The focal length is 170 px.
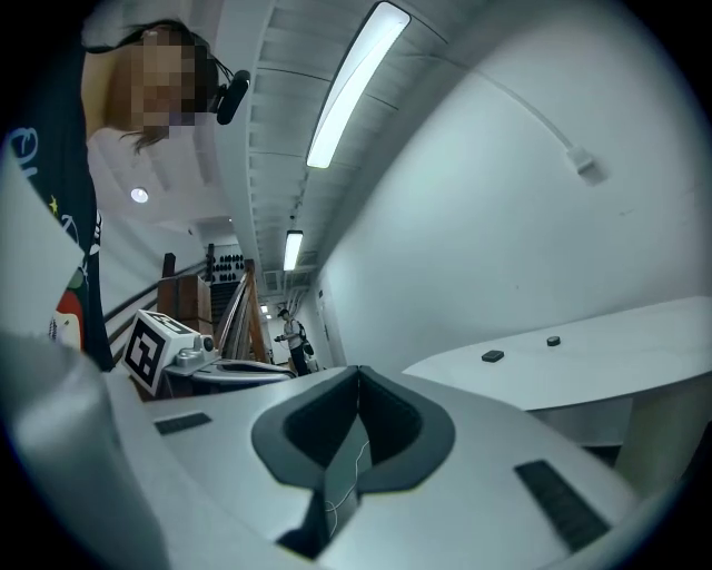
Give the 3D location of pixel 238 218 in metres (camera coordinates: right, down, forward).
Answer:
(-1.360, -0.712, 1.555)

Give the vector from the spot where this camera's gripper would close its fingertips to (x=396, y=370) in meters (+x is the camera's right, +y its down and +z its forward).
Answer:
(0.352, 0.805, 1.424)

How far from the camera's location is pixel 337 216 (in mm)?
2283

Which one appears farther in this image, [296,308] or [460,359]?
[296,308]

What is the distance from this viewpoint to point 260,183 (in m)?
1.474

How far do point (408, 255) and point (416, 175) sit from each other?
0.595 m

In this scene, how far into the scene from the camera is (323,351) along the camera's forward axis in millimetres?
3882

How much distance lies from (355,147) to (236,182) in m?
1.156

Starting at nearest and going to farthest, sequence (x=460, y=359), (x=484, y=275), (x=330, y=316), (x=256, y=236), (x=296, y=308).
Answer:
(x=460, y=359)
(x=484, y=275)
(x=256, y=236)
(x=330, y=316)
(x=296, y=308)

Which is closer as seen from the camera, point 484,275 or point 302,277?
point 484,275

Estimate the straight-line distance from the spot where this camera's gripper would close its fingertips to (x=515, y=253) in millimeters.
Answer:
906

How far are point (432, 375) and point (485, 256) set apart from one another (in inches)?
25.33

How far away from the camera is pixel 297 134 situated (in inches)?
44.03

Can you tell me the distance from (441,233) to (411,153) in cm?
67.9

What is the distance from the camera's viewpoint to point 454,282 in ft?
3.082

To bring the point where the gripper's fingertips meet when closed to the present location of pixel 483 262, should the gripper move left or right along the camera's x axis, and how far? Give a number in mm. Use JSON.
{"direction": "right", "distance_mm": 646}

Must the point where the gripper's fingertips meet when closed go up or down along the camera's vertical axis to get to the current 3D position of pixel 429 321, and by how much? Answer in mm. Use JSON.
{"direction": "down", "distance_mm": 219}

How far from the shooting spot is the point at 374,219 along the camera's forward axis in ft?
5.138

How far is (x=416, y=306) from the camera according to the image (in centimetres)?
123.6

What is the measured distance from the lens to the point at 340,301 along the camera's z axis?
8.289 feet

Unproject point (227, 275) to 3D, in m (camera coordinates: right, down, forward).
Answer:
(-5.042, -0.282, 5.355)

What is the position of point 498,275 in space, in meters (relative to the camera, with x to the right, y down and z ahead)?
(0.683, -0.037, 0.701)

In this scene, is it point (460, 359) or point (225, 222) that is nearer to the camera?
point (460, 359)

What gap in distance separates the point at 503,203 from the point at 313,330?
14.883ft

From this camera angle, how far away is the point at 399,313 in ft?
4.644

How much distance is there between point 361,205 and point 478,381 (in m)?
1.784

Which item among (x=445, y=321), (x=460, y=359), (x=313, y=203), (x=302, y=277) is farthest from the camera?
(x=302, y=277)
